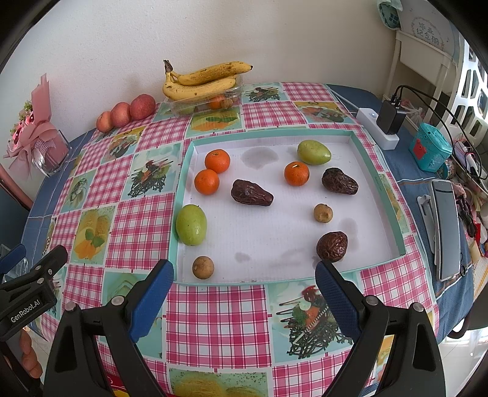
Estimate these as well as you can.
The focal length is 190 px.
the dark wrinkled date at pixel (246,192) end-to-end length: 2.0 inches.
the charger at pixel (390,119) depth estimate: 9.0 inches.
measured distance the charger at pixel (390,119) to the green fruit at pixel (190,219): 14.5 inches.
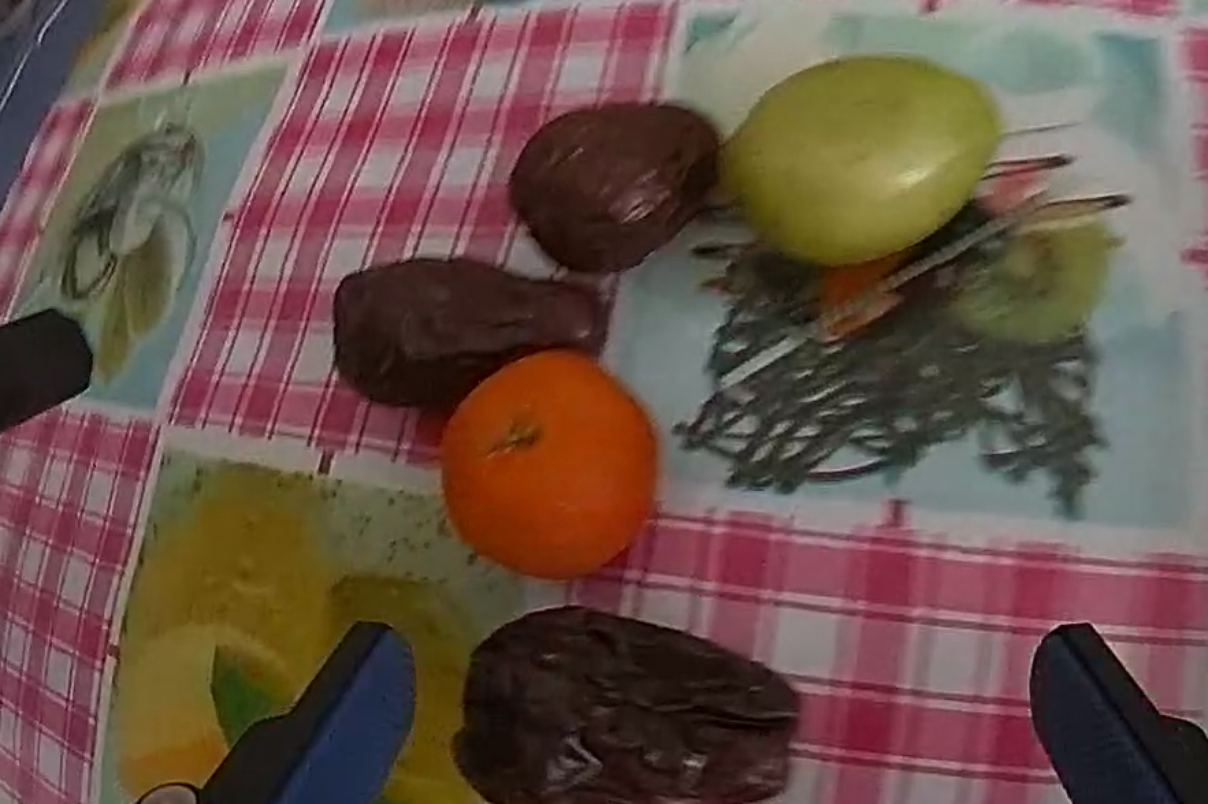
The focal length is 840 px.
the wrinkled dark fruit at pixel (595,719) depth estimate: 4.3 inches.
measured distance the fruit group at pixel (550,454) to the green fruit at pixel (854,157): 2.6 inches.
